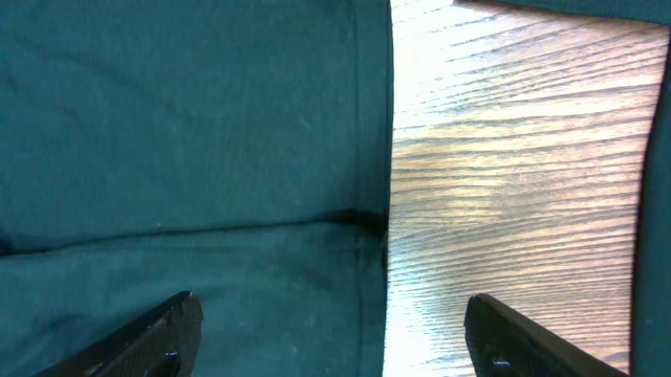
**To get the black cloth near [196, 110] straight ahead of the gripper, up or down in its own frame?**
up

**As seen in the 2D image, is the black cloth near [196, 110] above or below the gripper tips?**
above

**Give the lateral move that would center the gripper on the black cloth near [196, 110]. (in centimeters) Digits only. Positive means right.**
-9.1

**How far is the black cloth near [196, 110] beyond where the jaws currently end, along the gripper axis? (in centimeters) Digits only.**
15.4

